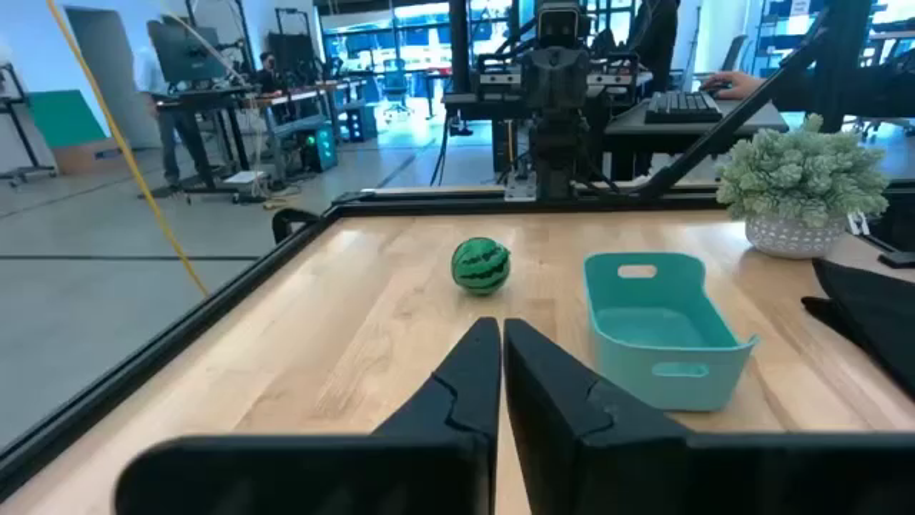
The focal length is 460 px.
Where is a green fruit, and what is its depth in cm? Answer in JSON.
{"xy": [481, 265], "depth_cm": 46.0}
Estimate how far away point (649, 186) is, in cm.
71.1
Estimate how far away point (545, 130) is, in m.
0.674
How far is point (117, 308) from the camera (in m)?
2.380
